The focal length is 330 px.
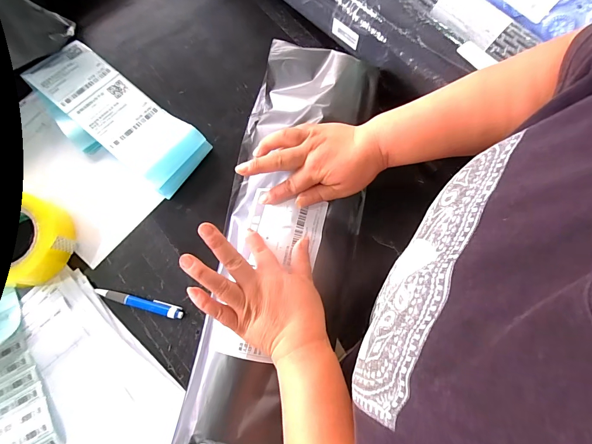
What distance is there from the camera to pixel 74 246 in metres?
0.475

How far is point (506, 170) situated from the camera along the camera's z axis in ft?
0.714

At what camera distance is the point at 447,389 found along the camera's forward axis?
0.165 m

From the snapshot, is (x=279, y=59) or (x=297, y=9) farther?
(x=297, y=9)

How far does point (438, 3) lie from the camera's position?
48.9cm

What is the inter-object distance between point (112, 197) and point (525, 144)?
1.656 feet

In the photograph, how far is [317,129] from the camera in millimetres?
402

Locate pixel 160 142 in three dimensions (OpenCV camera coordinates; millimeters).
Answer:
(-203, -119, 501)

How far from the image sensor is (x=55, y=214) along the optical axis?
473mm

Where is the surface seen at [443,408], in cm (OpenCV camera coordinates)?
(7.0, 8.9, 16.0)

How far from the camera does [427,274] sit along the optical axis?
22.0 centimetres

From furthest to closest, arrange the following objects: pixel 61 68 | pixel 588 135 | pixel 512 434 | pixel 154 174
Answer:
1. pixel 61 68
2. pixel 154 174
3. pixel 588 135
4. pixel 512 434

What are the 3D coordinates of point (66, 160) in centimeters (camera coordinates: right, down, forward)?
(-34.2, -9.2, 50.0)

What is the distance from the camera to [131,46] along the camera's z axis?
22.14 inches

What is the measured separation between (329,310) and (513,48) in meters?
0.443

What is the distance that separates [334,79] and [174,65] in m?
0.288

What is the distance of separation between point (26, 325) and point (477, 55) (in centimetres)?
72.3

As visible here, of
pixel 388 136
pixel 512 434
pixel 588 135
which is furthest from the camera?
pixel 388 136

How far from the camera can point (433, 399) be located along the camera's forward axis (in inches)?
6.57

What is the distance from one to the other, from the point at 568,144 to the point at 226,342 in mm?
347

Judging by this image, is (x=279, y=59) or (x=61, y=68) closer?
(x=279, y=59)

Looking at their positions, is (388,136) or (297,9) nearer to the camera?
(388,136)

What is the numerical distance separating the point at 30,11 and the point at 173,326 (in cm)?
50.1
